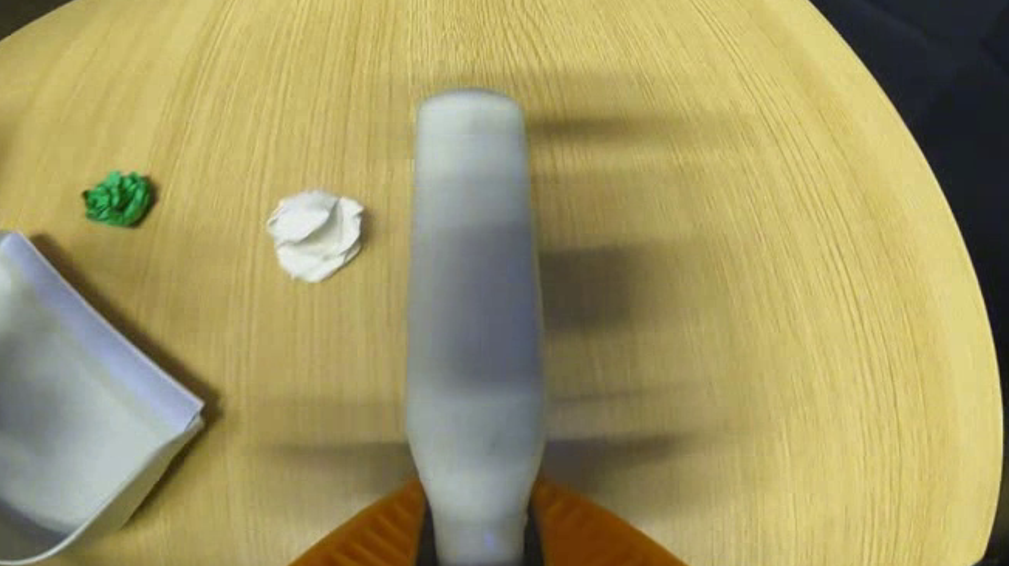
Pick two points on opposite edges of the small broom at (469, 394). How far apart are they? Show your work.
Real size ≈ 3.3 cm
Opposite edges: (406, 394), (543, 394)
Size in the image = 543 - 406 = 137 px
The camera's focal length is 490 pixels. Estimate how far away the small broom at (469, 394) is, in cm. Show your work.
Depth = focal length · real size / size in the image = 490 · 3.3 / 137 = 11.8 cm
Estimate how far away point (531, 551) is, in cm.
10.2
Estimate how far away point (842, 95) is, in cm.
21.7
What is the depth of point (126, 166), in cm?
24.0
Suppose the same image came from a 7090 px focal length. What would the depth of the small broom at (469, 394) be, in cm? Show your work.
Depth = focal length · real size / size in the image = 7090 · 3.3 / 137 = 170.8 cm
